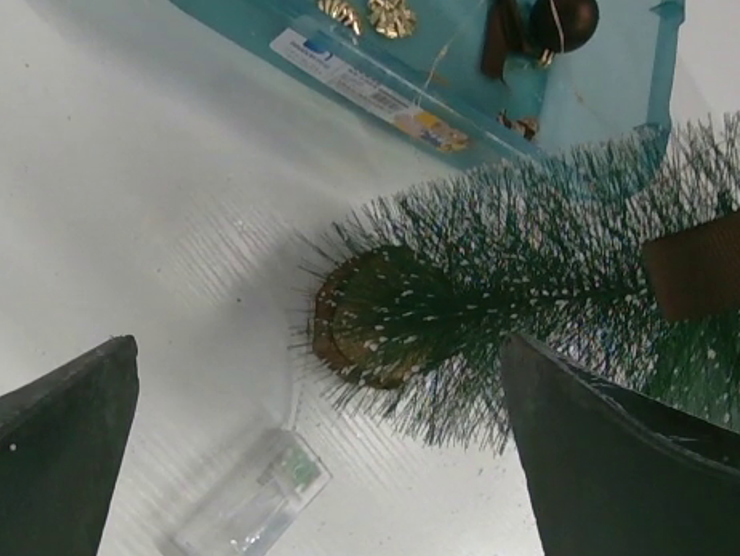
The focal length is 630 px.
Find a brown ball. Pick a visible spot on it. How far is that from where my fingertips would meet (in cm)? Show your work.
Where the fingertips would meet: at (318, 348), depth ≈ 14.9 cm
Brown ball: at (574, 4), depth ≈ 43.5 cm
Ahead = object depth - fingertip depth = 43.5 - 14.9 = 28.6 cm
Right of the fingertips ≈ 17.6 cm
Down from the fingertips ≈ -20.7 cm
Straight-line distance = sqrt(ahead^2 + right^2 + down^2) = sqrt(28.6^2 + 17.6^2 + (-20.7)^2) = 39.4 cm
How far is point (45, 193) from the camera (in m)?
0.293
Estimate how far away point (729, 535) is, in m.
0.066
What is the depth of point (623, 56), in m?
0.432
